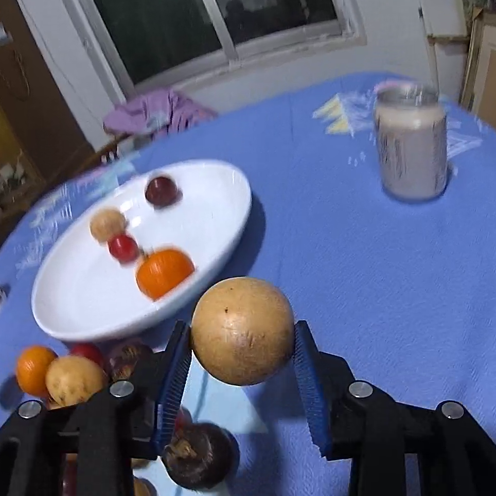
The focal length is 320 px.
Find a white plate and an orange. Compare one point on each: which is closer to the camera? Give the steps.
White plate: at (85, 297), depth ≈ 30.0 cm
Orange: at (164, 268), depth ≈ 22.5 cm
Compare the depths: 22.5 < 30.0
Closer: orange
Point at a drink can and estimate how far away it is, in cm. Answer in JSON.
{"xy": [410, 118], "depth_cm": 20.0}
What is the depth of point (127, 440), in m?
0.061
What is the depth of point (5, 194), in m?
1.263
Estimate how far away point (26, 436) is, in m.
0.051
